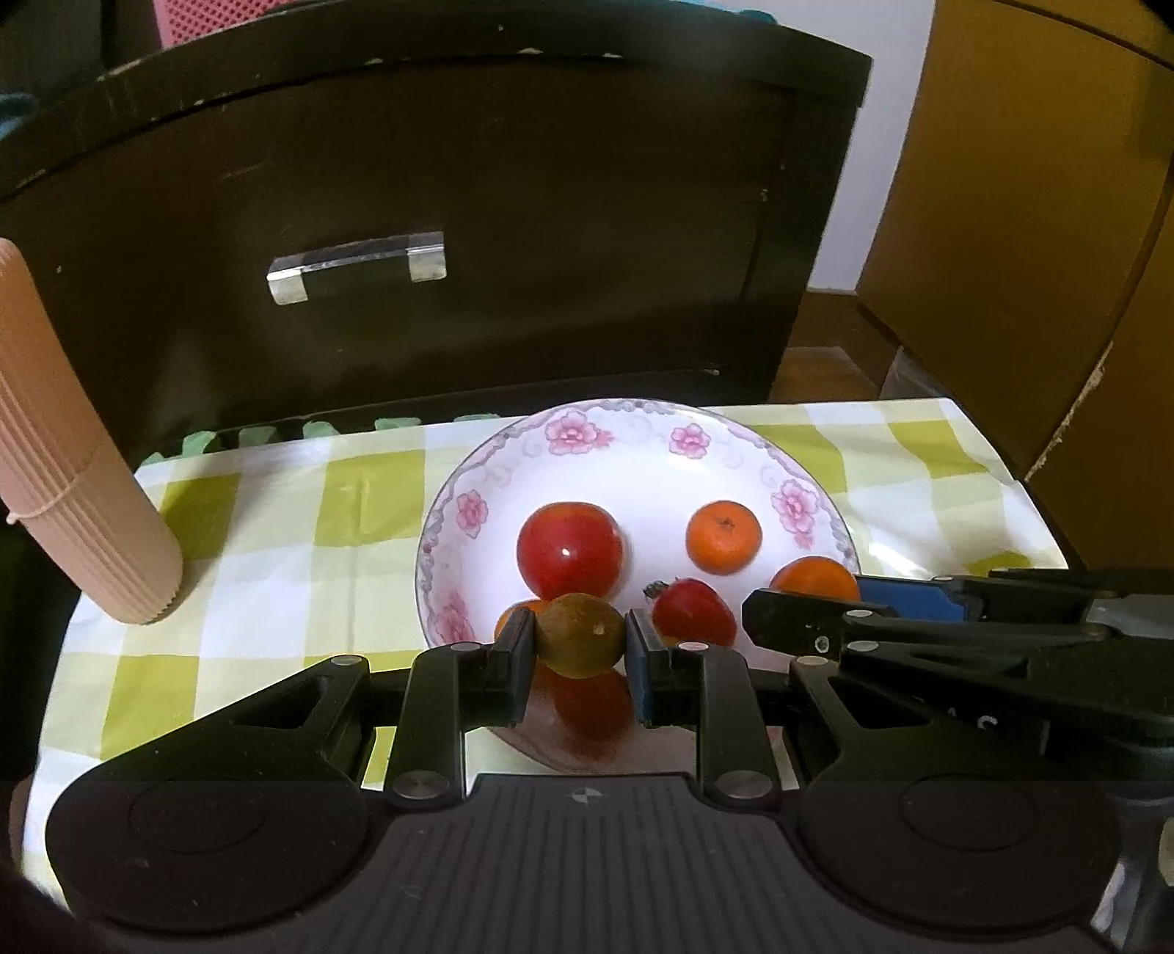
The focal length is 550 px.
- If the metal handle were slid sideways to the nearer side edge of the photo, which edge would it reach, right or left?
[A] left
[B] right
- A
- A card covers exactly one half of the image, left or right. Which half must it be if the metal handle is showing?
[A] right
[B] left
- A
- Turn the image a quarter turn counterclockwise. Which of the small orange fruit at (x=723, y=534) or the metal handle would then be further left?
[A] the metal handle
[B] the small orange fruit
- A
